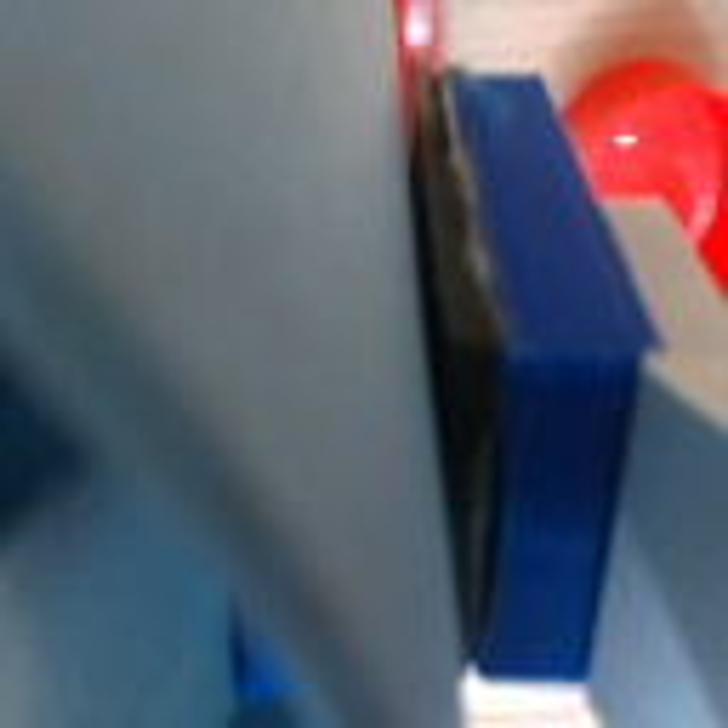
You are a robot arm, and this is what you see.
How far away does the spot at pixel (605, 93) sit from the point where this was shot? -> Around 0.335 metres
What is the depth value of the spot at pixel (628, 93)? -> Around 0.333 metres
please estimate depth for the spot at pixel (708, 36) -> Around 0.335 metres
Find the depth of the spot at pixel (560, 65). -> Around 0.339 metres
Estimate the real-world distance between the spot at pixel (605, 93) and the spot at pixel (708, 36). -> Around 0.052 metres
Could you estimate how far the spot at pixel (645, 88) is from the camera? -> Around 0.332 metres
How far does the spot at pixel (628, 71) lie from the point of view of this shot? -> Around 0.337 metres
